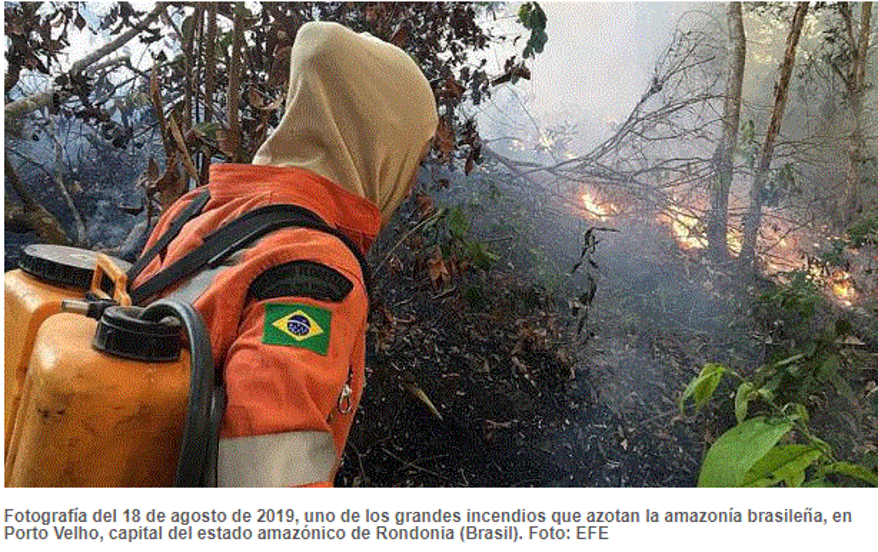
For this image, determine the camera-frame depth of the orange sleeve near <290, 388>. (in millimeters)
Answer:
About 1301mm
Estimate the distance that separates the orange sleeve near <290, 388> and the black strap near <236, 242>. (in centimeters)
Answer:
About 28.1cm
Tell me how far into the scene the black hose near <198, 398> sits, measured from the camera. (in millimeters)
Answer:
About 1248mm
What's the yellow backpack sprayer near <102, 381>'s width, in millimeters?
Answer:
About 368mm
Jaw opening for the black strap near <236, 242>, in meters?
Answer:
About 0.046m
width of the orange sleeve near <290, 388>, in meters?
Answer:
About 0.188m
